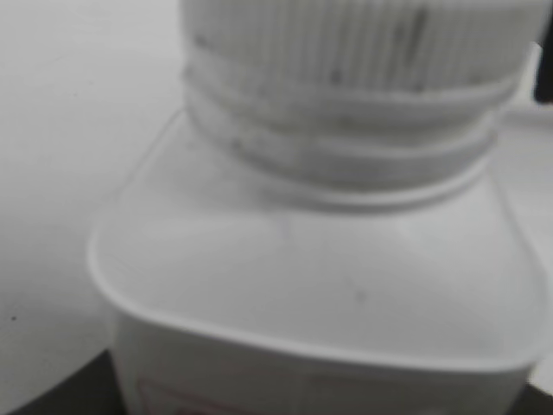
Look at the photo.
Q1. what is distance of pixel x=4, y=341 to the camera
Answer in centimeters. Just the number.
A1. 18.2

